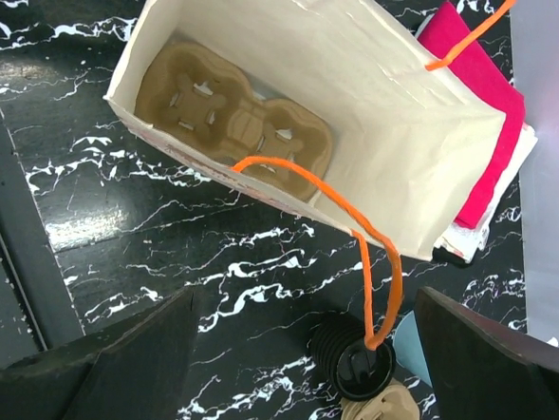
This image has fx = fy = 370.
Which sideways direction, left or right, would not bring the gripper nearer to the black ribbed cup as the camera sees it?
left
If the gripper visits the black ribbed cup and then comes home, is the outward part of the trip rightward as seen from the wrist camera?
yes
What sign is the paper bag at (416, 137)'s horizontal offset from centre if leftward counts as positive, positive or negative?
negative
